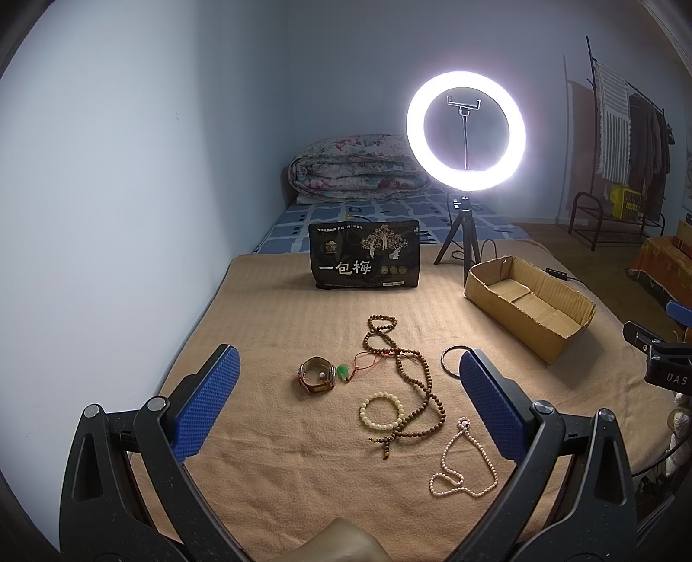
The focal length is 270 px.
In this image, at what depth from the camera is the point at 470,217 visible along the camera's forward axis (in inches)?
21.45

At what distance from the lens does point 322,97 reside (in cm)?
141.1

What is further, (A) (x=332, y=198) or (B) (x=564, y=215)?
(B) (x=564, y=215)

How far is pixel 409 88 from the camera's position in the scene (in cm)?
136.7

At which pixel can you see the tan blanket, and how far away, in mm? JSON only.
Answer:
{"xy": [268, 329], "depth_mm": 485}

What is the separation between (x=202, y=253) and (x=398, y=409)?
20.78 inches

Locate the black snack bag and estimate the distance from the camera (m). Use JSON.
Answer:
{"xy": [366, 255], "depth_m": 0.565}

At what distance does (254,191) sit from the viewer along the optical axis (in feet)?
2.920

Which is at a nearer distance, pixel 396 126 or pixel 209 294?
pixel 209 294

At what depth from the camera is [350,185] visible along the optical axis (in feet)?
4.115

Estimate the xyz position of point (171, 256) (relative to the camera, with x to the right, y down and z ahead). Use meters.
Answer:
(-0.347, -0.033, 0.442)

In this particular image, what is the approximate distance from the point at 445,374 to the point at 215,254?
1.925ft

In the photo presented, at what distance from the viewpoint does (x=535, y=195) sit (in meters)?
1.715

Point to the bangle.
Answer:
(454,357)

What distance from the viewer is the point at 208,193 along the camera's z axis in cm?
58.2

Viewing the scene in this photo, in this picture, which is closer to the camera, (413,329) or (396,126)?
(413,329)

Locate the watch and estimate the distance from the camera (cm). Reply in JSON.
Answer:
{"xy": [317, 375], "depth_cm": 38.7}

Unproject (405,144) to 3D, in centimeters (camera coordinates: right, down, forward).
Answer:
(27.6, -61.9, 115.6)

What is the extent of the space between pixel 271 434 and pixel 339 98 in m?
1.719

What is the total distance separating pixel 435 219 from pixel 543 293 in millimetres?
596

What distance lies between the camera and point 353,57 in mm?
1266
